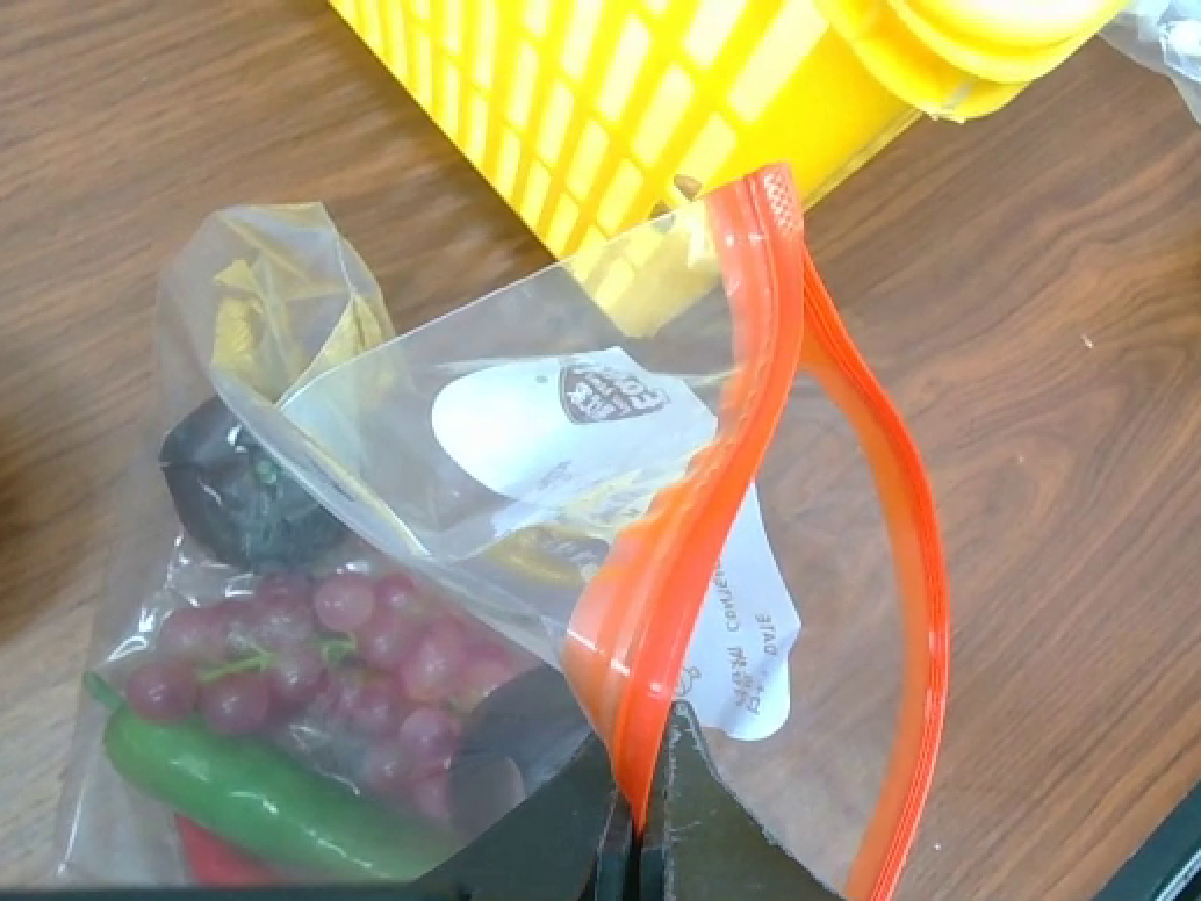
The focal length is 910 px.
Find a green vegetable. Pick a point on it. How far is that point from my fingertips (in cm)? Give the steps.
Where the fingertips would meet: at (654, 714), depth ≈ 14.8 cm
Green vegetable: at (238, 788), depth ≈ 26.8 cm
Ahead = object depth - fingertip depth = 26.8 - 14.8 = 12.0 cm
Right of the fingertips ≈ -13.1 cm
Down from the fingertips ≈ 4.2 cm
Distance = √(ahead² + right² + down²) = √(12.0² + (-13.1)² + 4.2²) = 18.3 cm
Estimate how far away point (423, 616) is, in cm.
26.9
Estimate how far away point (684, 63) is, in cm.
20.5
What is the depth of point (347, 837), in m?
0.266
